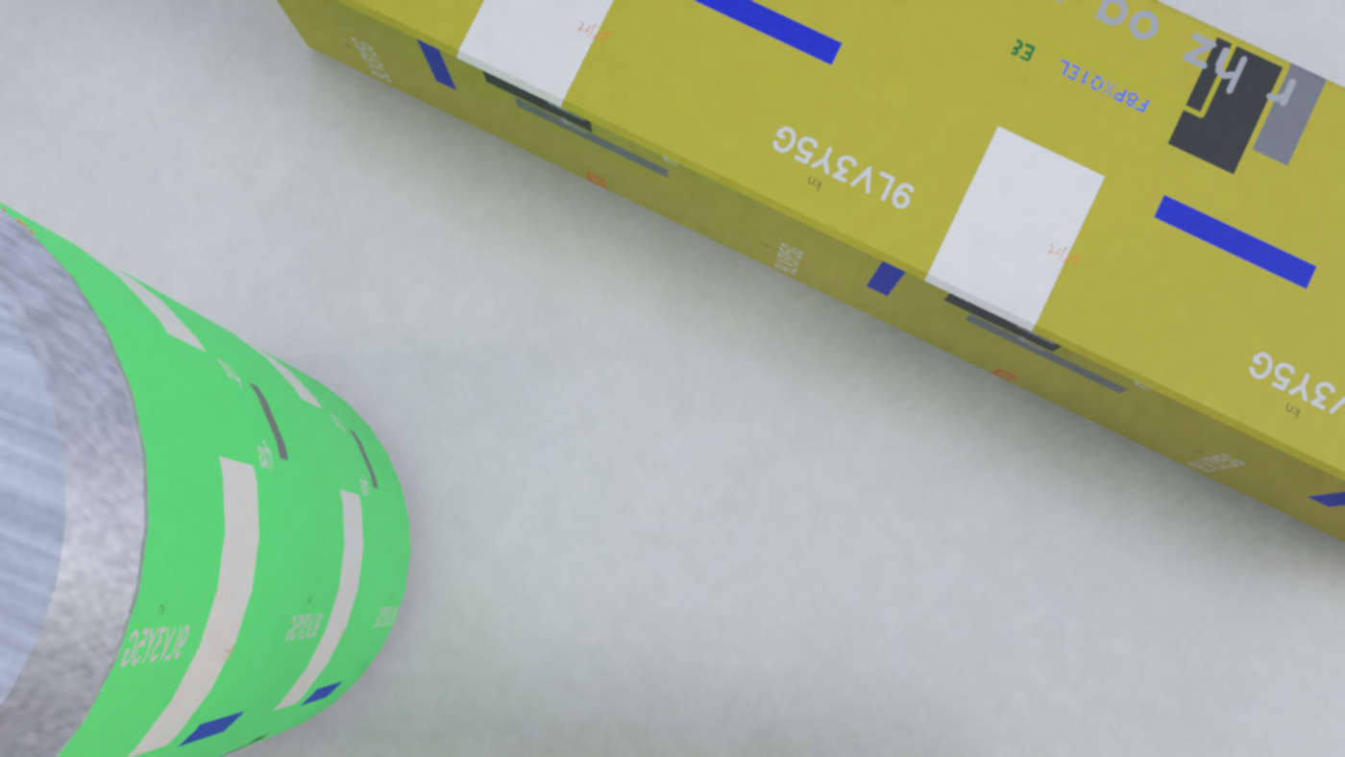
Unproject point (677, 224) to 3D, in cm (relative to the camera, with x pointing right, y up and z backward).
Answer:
(0.1, 2.2, -25.8)

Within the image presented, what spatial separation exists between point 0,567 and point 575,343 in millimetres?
141

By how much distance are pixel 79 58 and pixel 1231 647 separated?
0.182 metres

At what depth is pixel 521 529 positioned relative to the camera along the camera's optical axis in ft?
0.831

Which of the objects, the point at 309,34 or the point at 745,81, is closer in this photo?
the point at 745,81

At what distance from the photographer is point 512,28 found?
22.1cm

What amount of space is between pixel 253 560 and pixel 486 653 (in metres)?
0.098

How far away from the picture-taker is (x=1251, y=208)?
21.9 centimetres

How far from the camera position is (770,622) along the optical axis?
0.826 feet

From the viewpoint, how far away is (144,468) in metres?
0.124

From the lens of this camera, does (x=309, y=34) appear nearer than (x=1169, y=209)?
No

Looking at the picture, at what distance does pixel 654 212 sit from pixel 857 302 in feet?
0.104

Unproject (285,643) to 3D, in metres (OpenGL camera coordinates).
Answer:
(-0.038, -0.026, -0.179)

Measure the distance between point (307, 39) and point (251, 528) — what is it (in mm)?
118

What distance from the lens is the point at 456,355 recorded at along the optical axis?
0.256 m

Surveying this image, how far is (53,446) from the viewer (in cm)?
12.0

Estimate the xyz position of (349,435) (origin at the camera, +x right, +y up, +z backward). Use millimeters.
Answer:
(-39, -7, -220)

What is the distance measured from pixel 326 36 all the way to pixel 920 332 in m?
0.091

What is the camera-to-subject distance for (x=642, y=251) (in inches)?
10.14

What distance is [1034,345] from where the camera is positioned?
0.737ft

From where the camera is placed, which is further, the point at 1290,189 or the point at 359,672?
the point at 359,672
